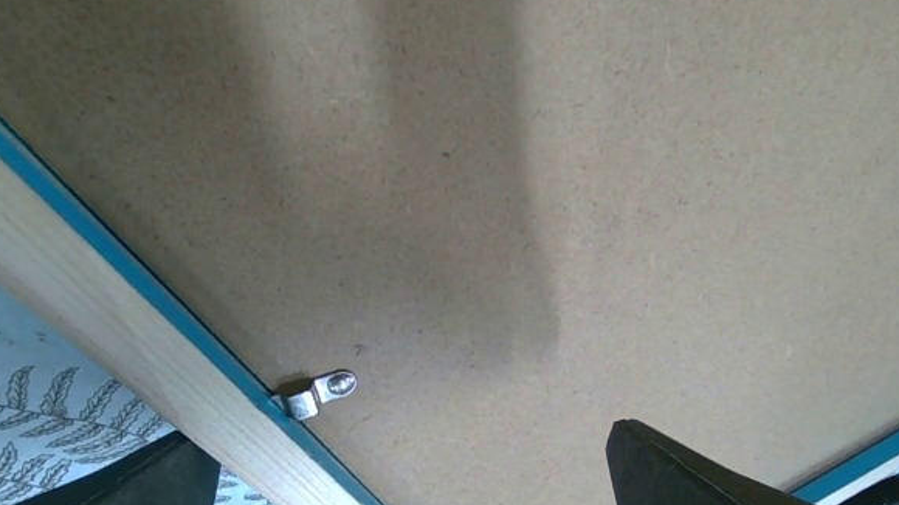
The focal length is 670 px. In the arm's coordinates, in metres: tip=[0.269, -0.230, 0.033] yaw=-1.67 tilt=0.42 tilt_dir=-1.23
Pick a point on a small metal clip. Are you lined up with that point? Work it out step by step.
Small metal clip: pixel (330, 386)
Going straight down, the gripper lands at: (391, 376)
Error right in the image ≈ -0.015 m
Error up in the image ≈ 0.001 m
Image right, in the arm's axes = (cos(yaw), sin(yaw)) = (cos(-1.67), sin(-1.67)) = (-0.099, -0.995)
Image up, in the arm's axes = (-sin(yaw), cos(yaw)) = (0.995, -0.099)
Move = error right × image right + error up × image up = -0.015 × (-0.099, -0.995) + 0.001 × (0.995, -0.099) = (0.002, 0.015) m
Goal = tip + move = (0.269, -0.230) + (0.002, 0.015) = (0.271, -0.215) m
Distance to move = √(0.002² + 0.015²) = 0.015 m
Lined up (within 0.02 m)? 0.015 < 0.02, so yes
